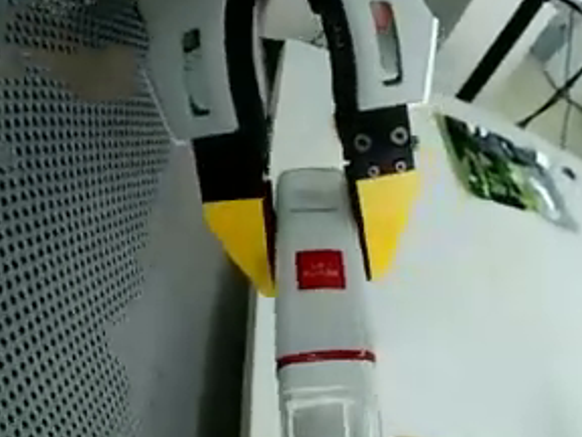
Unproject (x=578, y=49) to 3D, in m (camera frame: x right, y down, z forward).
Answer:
(2.361, -1.505, 2.812)

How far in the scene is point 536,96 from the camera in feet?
8.886

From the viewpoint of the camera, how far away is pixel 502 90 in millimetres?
2485

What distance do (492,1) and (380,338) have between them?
1.906 meters

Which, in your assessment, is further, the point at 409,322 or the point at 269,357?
the point at 409,322

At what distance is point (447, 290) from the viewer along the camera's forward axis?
10.30 inches

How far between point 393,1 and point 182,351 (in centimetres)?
17.0

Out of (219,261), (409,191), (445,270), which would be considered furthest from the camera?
(445,270)

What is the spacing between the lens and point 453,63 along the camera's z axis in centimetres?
186.2

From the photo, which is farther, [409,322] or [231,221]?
[409,322]

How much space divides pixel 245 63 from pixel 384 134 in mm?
50

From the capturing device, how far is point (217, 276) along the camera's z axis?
0.733ft

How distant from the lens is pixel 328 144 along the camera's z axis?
0.314 meters

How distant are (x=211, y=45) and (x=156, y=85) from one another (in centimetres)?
2.2

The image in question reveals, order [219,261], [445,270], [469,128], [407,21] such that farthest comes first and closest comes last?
[469,128] > [445,270] > [219,261] > [407,21]

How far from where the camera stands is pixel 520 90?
263.8 cm

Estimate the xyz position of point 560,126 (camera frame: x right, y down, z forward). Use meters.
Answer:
(1.886, -0.702, 2.559)

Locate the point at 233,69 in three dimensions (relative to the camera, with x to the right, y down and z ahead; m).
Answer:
(-0.018, -0.046, 0.127)

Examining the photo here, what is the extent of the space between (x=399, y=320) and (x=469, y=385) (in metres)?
0.059

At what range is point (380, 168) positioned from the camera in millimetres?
136

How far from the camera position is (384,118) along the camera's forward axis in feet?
0.424

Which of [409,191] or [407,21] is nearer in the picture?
[407,21]

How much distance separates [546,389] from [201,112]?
10.58 inches
